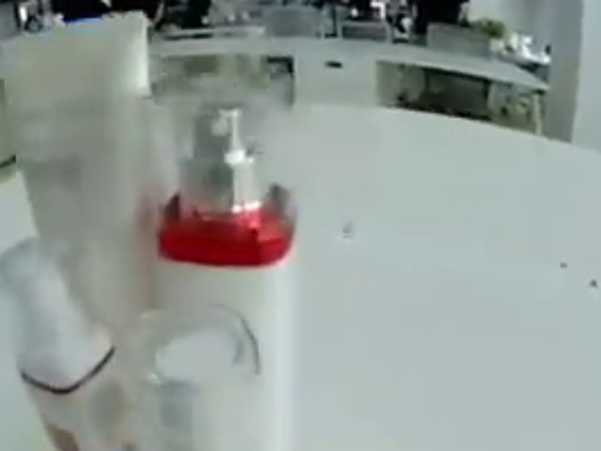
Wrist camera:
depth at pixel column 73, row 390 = 12.9 centimeters.
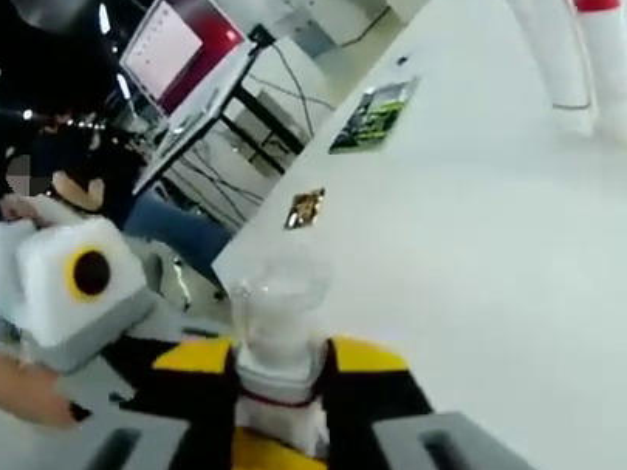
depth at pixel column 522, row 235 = 21.6 centimeters.
